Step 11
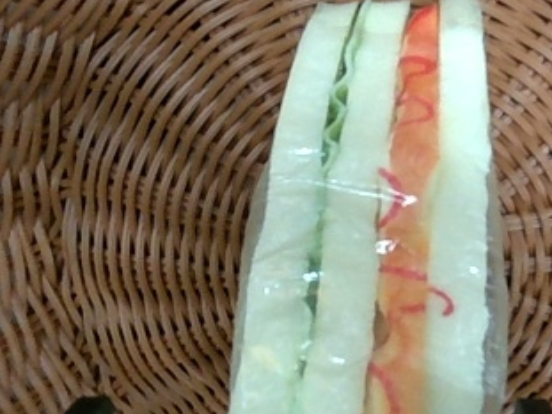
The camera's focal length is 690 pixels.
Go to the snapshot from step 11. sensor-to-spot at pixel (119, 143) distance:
0.22m
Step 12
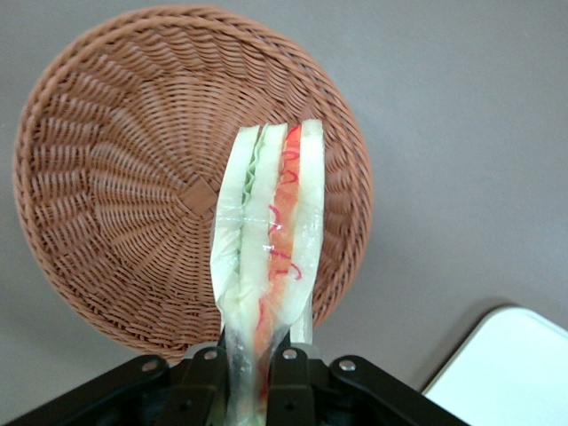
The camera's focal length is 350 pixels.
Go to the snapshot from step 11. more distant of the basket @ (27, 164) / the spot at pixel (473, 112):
The basket @ (27, 164)
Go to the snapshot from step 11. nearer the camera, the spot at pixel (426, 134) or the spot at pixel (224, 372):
The spot at pixel (426, 134)
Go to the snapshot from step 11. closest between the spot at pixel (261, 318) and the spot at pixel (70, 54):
The spot at pixel (261, 318)
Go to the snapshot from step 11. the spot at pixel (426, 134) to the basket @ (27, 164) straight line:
0.13m
